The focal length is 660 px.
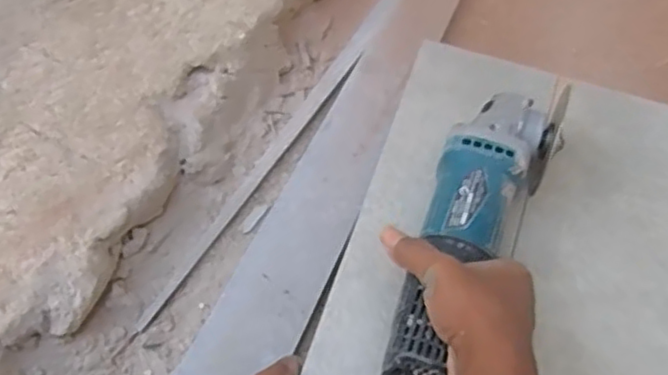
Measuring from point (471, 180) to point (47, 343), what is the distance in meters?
0.381

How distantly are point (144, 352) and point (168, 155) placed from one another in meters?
0.179

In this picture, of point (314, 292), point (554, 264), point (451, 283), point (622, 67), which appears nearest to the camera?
point (451, 283)

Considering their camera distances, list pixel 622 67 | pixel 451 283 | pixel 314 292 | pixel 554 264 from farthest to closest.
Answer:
pixel 622 67, pixel 314 292, pixel 554 264, pixel 451 283

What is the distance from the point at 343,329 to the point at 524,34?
0.408m

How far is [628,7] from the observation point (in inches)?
29.77

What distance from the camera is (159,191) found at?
1.921 ft

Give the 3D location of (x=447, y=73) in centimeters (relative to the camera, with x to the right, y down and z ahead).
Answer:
(10.2, -10.4, 61.7)

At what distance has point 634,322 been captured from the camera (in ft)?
1.731

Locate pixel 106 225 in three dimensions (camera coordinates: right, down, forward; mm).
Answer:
(-198, 33, 556)

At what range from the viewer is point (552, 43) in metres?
0.736

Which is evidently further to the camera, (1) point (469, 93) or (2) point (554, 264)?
(1) point (469, 93)

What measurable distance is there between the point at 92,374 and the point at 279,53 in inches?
14.32

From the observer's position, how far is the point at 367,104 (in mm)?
680

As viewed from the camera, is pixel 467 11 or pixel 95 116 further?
pixel 467 11

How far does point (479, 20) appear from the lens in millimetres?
743

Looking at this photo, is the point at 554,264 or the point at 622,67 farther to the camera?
the point at 622,67

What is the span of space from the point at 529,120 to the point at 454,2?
0.249 meters

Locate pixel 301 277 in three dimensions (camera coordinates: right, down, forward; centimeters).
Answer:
(-3.1, 8.3, 60.2)

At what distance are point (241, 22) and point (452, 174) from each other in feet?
0.927

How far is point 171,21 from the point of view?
0.653 metres

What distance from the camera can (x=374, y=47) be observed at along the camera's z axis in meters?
0.705

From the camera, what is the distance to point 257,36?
2.151 feet
